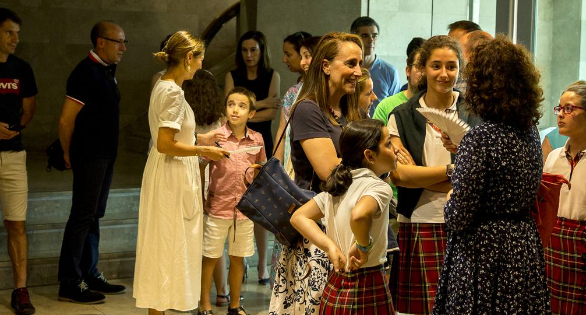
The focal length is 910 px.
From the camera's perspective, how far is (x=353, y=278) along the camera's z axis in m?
3.23

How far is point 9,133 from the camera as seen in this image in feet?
19.4

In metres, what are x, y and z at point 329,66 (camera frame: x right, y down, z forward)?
(0.14, -0.35, 3.54)

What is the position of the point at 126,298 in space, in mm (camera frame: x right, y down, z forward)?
(-1163, 988, 6479)

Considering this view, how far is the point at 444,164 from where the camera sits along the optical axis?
3.72 m

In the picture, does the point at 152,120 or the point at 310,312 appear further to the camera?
the point at 152,120

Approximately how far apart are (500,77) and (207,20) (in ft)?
29.1

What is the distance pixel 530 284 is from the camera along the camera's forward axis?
311 centimetres

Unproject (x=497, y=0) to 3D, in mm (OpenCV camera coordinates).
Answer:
(1393, -1066, 6069)

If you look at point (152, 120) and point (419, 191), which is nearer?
point (419, 191)

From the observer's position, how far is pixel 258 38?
6.70 meters

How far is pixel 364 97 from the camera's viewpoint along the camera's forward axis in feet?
16.9

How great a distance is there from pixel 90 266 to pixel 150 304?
153cm

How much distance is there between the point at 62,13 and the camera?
11.0m

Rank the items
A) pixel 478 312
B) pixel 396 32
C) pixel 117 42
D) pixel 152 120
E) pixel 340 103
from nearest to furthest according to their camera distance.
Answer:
pixel 478 312 → pixel 340 103 → pixel 152 120 → pixel 117 42 → pixel 396 32

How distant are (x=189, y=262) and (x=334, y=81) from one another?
198 cm

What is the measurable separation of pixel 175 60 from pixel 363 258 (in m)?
2.17

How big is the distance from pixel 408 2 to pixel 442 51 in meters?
3.64

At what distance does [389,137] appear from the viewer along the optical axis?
355 centimetres

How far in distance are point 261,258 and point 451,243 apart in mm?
3753

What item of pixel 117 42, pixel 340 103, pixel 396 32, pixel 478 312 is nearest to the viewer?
pixel 478 312

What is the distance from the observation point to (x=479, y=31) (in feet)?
14.1

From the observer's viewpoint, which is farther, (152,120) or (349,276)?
(152,120)
